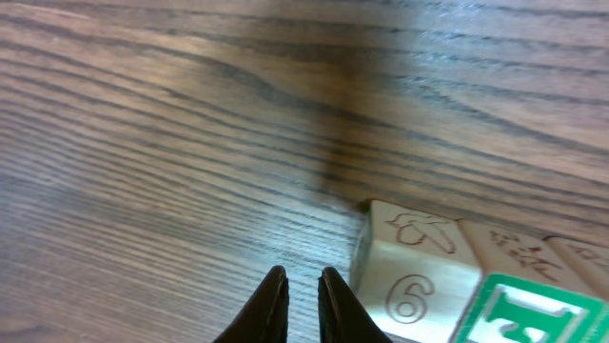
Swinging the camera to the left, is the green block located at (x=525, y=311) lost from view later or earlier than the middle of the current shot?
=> Earlier.
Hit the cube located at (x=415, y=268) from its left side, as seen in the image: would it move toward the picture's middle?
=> No.
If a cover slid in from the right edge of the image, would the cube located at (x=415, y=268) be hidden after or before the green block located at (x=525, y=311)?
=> After.
